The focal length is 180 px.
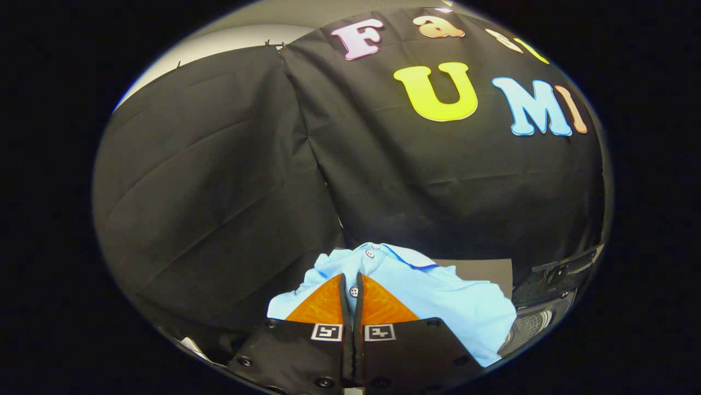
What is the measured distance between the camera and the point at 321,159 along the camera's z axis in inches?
30.67

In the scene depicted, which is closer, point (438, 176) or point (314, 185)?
point (438, 176)

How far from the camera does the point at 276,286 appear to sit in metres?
0.654

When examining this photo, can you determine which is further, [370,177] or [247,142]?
[370,177]

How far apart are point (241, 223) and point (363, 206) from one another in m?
0.547

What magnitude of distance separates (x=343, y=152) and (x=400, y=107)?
13.13 inches

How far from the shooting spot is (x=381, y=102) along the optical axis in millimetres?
628

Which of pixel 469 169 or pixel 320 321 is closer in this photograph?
pixel 320 321

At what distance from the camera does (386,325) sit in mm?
65

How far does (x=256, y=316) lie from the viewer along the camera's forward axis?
22.05 inches

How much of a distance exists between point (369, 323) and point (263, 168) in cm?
69.1

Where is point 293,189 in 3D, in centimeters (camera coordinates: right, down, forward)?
(-26.0, -7.4, 71.3)

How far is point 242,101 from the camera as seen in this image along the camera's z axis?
496 millimetres

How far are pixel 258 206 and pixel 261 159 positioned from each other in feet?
0.674

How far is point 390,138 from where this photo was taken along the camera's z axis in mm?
696

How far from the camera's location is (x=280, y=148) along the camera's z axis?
2.151 ft

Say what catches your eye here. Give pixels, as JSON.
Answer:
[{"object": "light blue polo shirt", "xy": [427, 291]}, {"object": "washing machine", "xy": [539, 318]}]

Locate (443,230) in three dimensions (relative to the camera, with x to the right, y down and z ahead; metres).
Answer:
(0.422, 0.138, 0.789)
